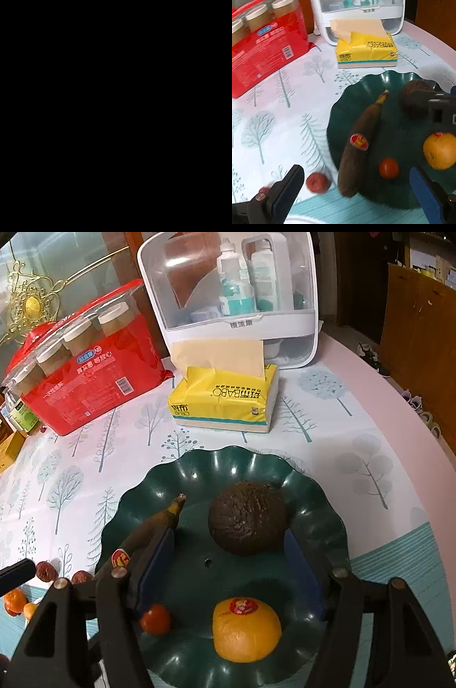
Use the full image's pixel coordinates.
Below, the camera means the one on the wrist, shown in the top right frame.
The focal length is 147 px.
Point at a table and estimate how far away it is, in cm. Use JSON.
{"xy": [260, 114], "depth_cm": 27.7}
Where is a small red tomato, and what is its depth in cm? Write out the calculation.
Position in the image: (388, 167)
Edges: (389, 157), (389, 179)
Apparent size = 179 − 157 = 22 px
Actual size ≈ 2.9 cm
Depth = focal length × actual size / apparent size = 147 × 2.9 / 22 = 19.4 cm
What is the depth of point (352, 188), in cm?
14.8
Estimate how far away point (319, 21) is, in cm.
29.3
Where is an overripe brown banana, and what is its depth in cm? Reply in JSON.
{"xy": [360, 146], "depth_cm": 18.4}
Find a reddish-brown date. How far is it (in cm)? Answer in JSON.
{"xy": [317, 182], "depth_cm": 17.9}
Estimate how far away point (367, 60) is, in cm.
29.6
